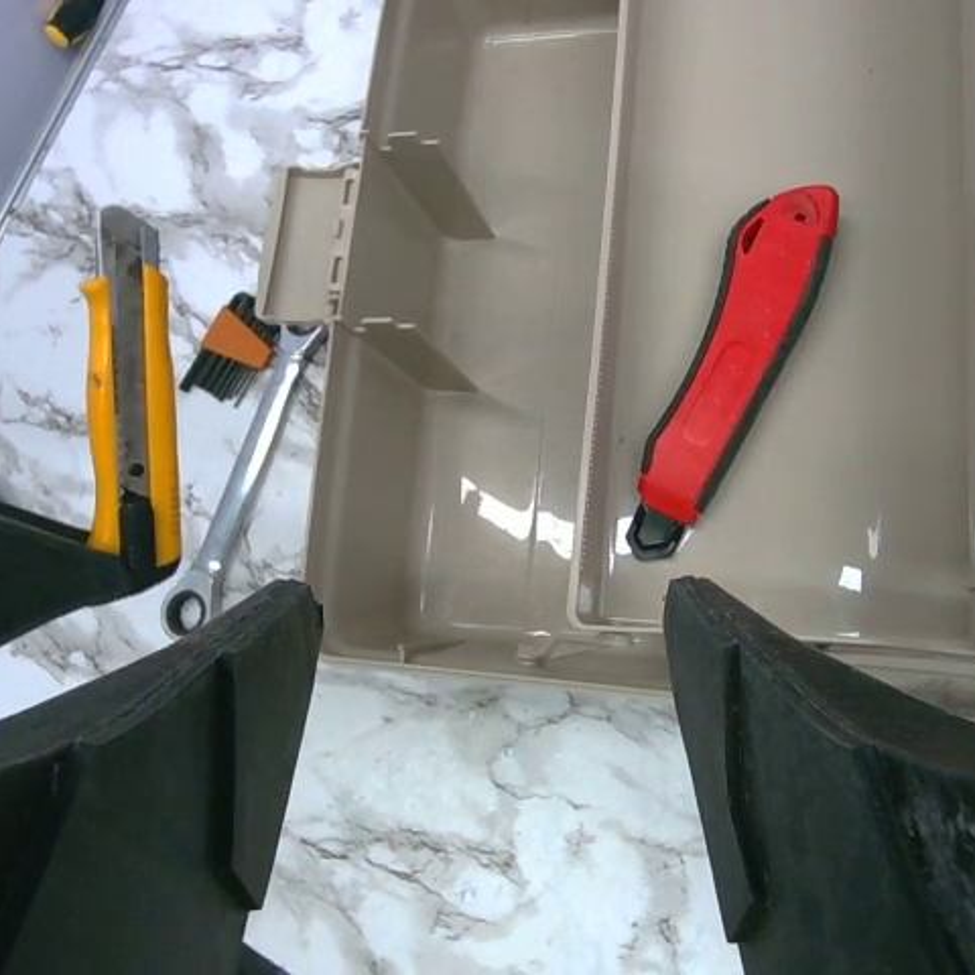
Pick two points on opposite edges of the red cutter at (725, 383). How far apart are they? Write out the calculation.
Real size ≈ 15.6 cm
Endpoints: (655, 558), (805, 187)
Size in the image = √((805 − 655)² + (558 − 187)²) = 400 px
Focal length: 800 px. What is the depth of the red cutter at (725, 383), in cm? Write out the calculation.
Depth = focal length × real size / size in the image = 800 × 15.6 / 400 = 31.2 cm
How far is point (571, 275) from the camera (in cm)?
48.7
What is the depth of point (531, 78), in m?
0.520
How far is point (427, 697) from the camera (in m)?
0.457
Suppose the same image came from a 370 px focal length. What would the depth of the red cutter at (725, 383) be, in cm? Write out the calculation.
Depth = focal length × real size / size in the image = 370 × 15.6 / 400 = 14.4 cm
